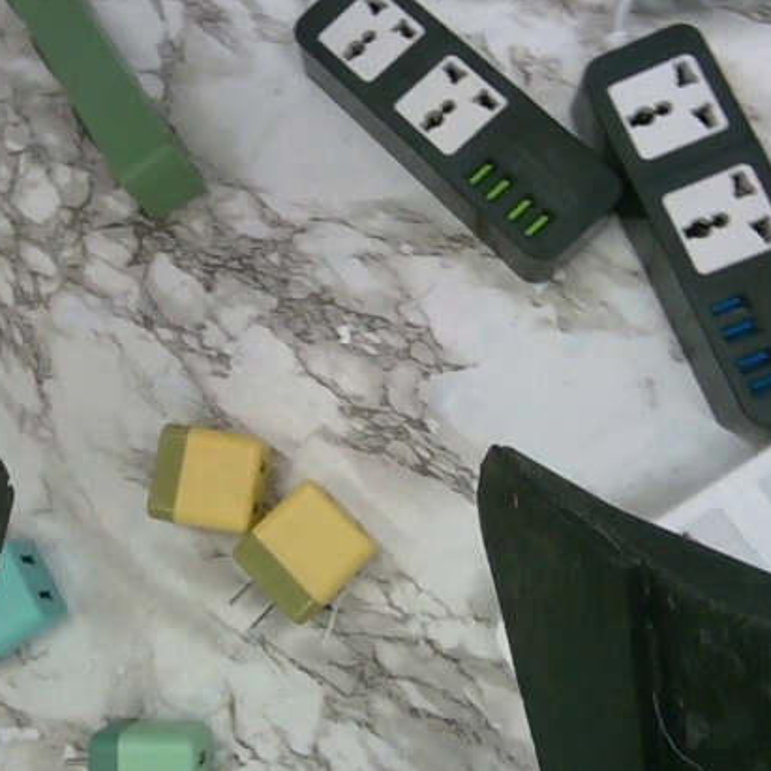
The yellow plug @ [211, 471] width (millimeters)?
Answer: 48 mm
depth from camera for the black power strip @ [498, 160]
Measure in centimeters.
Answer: 33.3 cm
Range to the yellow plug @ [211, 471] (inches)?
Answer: 13.3 in
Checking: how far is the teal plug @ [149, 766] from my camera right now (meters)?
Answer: 0.323 m
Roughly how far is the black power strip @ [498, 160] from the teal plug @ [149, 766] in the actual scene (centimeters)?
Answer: 28.2 cm
